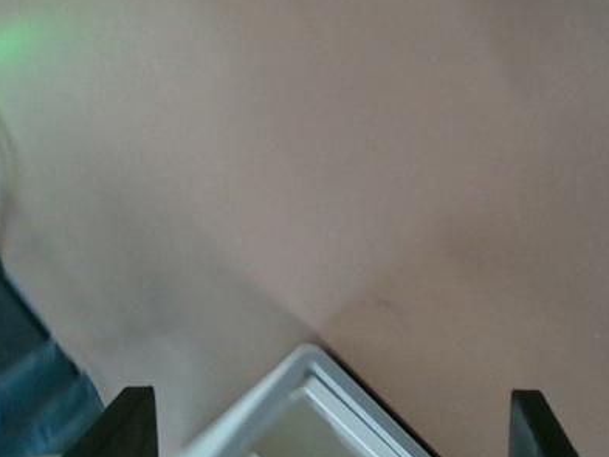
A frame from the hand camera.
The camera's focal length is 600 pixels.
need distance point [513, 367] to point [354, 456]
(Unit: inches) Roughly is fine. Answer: 6
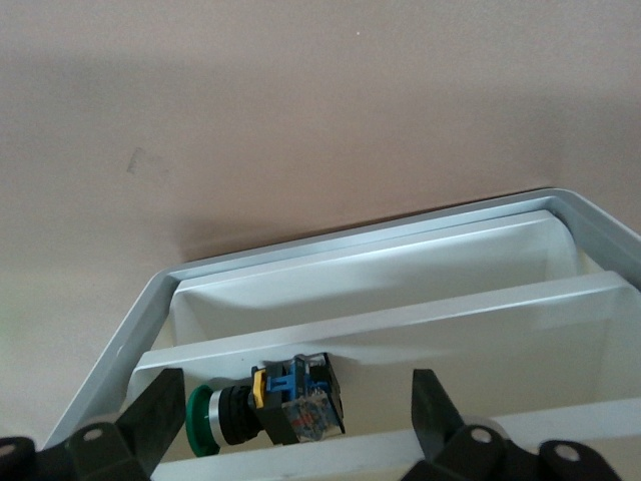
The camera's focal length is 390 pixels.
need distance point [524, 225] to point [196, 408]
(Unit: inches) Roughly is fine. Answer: 8
